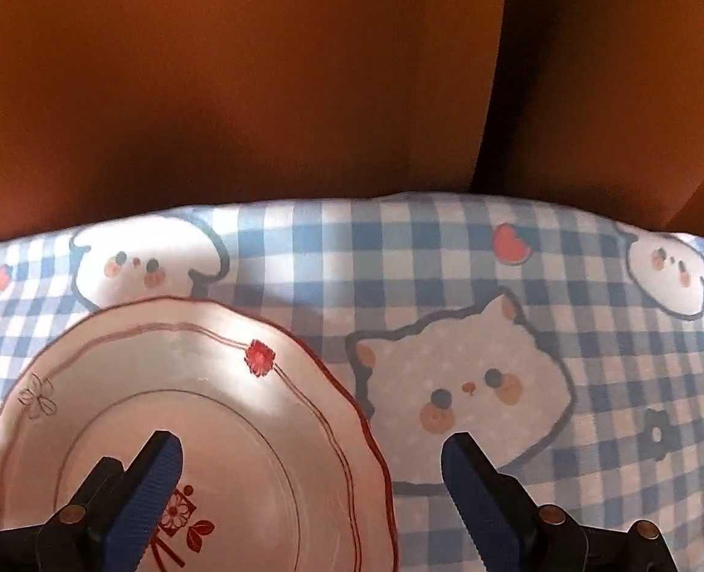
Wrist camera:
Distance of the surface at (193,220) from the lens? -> 19.4 cm.
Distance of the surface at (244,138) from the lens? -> 17.3 cm.
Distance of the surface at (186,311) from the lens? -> 13.6 cm.
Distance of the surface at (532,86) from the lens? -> 16.1 cm.
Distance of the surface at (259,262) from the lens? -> 18.6 cm.
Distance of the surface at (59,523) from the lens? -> 5.0 cm.
